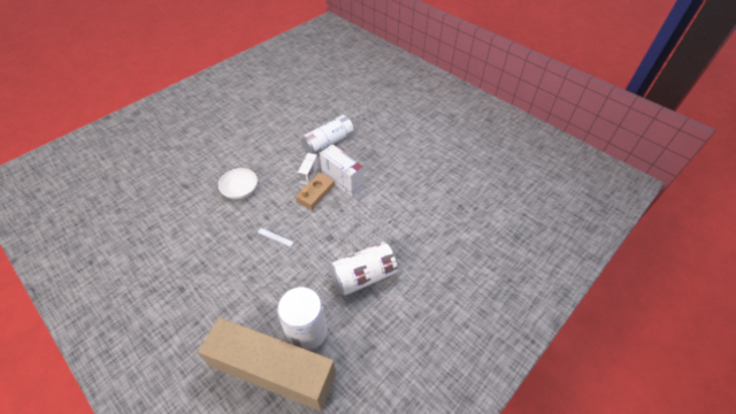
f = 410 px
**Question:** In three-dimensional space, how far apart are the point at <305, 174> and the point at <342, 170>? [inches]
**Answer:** 3.7

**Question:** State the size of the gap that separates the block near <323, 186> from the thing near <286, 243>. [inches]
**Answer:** 3.7

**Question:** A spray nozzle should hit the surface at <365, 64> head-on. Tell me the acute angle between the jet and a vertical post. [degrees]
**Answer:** 0

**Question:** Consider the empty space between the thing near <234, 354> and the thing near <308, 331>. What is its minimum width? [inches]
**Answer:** 0.5

